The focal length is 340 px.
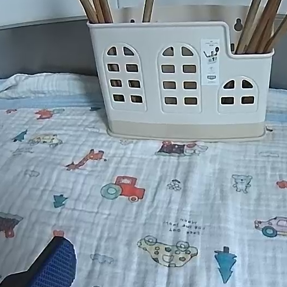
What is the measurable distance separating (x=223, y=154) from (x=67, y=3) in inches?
13.26

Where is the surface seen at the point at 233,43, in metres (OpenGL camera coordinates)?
(0.101, 0.115, -0.367)

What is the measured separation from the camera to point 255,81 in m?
0.335

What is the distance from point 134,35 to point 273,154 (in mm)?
196

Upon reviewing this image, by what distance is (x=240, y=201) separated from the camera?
0.988ft

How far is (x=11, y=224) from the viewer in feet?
1.024

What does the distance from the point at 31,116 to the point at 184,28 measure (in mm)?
275

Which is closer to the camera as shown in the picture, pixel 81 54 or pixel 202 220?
pixel 202 220

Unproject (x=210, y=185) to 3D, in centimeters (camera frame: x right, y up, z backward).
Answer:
(6.5, -4.1, -32.3)

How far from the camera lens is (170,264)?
25.6 centimetres

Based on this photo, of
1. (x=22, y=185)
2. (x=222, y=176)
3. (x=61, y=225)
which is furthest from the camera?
(x=22, y=185)

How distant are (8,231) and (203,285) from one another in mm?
191

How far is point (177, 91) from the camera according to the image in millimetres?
356

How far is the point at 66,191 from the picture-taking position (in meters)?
0.344

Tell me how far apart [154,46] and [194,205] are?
0.160 metres

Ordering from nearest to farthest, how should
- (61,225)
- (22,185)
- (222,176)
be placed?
1. (61,225)
2. (222,176)
3. (22,185)

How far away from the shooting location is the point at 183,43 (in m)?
0.320

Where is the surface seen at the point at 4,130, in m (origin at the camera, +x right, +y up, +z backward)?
(-0.201, 0.018, -0.456)

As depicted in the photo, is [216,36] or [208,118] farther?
[208,118]

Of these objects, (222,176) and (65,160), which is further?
(65,160)

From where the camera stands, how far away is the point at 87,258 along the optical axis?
0.271 m

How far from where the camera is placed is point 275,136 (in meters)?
0.375

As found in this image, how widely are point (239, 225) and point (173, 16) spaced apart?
0.240m
